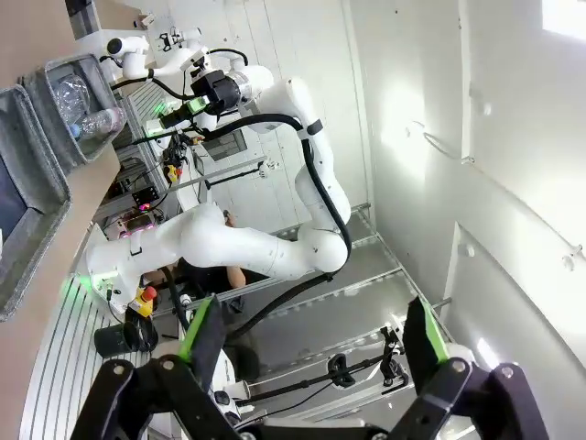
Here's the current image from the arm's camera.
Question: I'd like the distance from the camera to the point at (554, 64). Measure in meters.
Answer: Approx. 1.12 m

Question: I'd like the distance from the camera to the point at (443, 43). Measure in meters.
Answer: Approx. 1.84 m

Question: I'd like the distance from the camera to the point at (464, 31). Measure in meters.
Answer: Approx. 1.62 m

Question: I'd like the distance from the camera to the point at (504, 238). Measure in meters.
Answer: Approx. 1.87 m

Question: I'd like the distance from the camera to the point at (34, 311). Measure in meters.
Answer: Approx. 0.43 m

